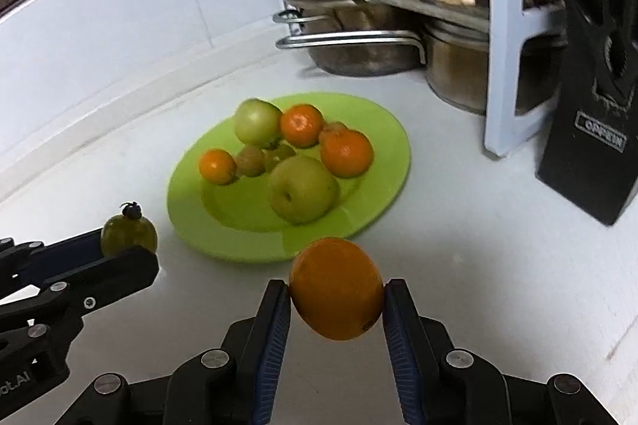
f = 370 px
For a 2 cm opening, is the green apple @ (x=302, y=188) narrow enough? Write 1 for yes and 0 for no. 0
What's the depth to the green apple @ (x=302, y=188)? 25.4 cm
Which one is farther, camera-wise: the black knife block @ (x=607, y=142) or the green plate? the green plate
